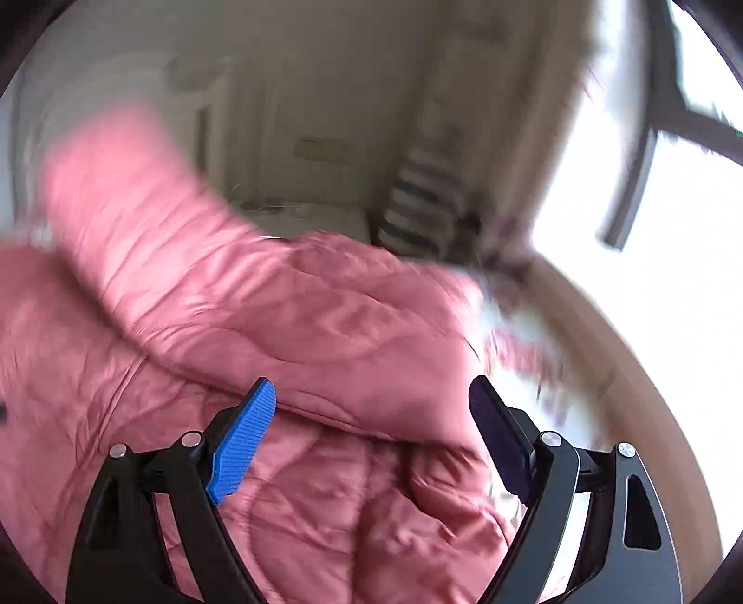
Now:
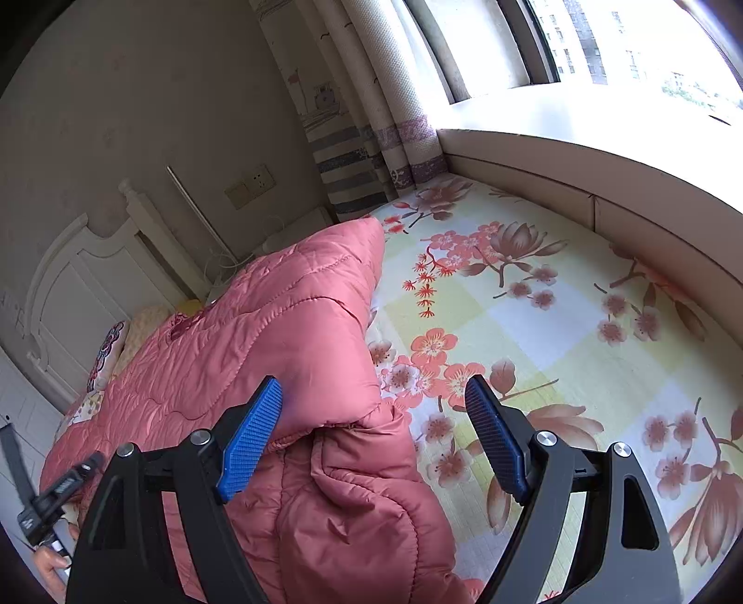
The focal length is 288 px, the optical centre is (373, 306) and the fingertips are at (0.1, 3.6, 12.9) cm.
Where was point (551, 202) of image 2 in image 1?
[583, 353]
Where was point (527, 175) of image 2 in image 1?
[581, 326]
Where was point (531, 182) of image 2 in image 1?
[578, 331]
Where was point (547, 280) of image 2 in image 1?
[564, 407]
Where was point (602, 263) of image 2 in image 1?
[598, 416]
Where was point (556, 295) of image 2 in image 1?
[567, 421]
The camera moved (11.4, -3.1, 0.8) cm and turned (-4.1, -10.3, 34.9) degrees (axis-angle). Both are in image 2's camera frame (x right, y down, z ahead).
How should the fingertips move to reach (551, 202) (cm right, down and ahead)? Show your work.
Same point in image 1: (583, 353)
Lens distortion: too large to triangulate
Depth ≈ 21.5 cm
Right of the camera ≈ 16.4 cm
Down from the camera ≈ -9.6 cm
Offset = (right, down, depth) - fingertips = (16.4, -9.6, 21.5) - (0.1, 3.6, 12.9) = (16.3, -13.2, 8.6) cm
Is that point where the fingertips would close? no
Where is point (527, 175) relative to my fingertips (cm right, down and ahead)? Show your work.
Same point in image 1: (581, 326)
Lens distortion: too large to triangulate
Depth ≈ 22.6 cm
Right of the camera ≈ 14.7 cm
Down from the camera ≈ -12.6 cm
Offset = (right, down, depth) - fingertips = (14.7, -12.6, 22.6) - (0.1, 3.6, 12.9) = (14.6, -16.2, 9.7) cm
Is that point where the fingertips would close? no
